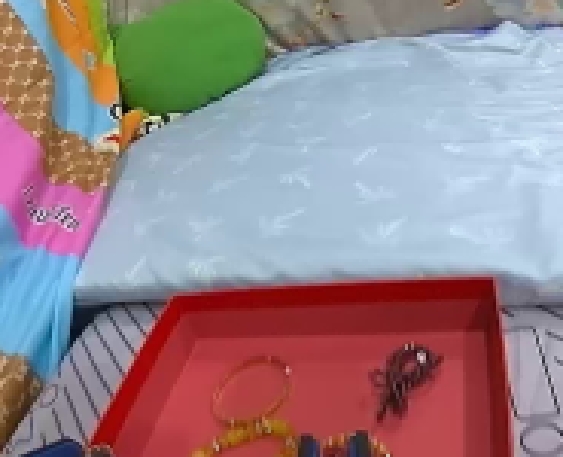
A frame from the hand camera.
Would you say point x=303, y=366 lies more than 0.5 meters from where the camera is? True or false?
False.
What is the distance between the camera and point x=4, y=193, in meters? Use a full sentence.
Point x=4, y=193 has a depth from the camera of 0.50 meters.
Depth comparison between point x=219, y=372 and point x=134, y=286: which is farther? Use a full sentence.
In this photo, of point x=219, y=372 and point x=134, y=286, the more distant one is point x=134, y=286.
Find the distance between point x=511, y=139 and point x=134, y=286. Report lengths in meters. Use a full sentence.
A straight line from point x=511, y=139 to point x=134, y=286 would be 0.42 meters long.
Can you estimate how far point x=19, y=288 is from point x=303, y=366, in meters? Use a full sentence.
Between point x=303, y=366 and point x=19, y=288, the distance is 0.35 meters.
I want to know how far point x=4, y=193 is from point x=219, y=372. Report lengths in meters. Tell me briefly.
Straight-line distance, point x=4, y=193 to point x=219, y=372: 0.37 meters.
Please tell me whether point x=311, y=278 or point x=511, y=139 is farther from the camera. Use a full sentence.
Checking point x=311, y=278 against point x=511, y=139, the farther from the camera turns out to be point x=511, y=139.
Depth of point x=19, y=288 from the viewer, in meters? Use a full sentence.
Measured from the camera, point x=19, y=288 is 0.46 meters away.
